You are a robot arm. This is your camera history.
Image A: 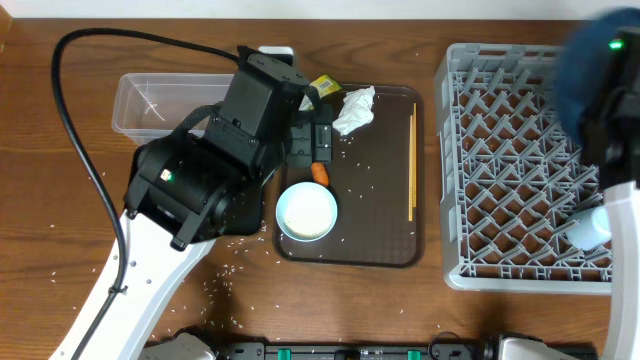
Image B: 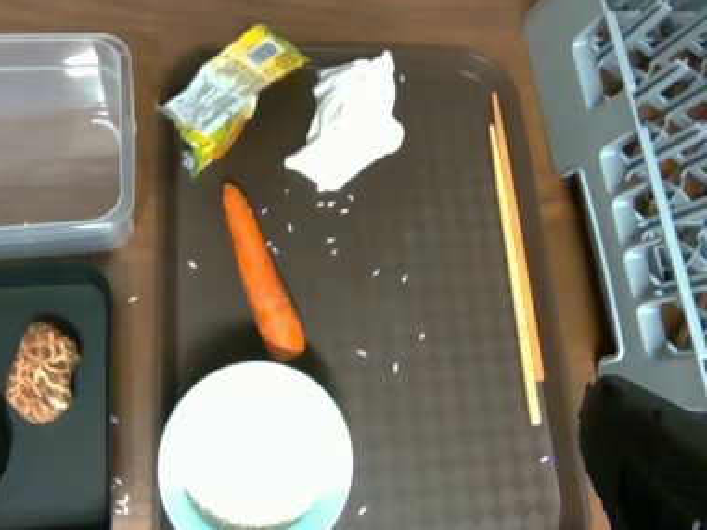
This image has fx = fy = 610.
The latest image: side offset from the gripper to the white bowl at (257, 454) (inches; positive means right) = -1.0
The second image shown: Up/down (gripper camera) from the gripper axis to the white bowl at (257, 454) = down
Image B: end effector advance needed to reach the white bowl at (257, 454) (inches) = 8.3
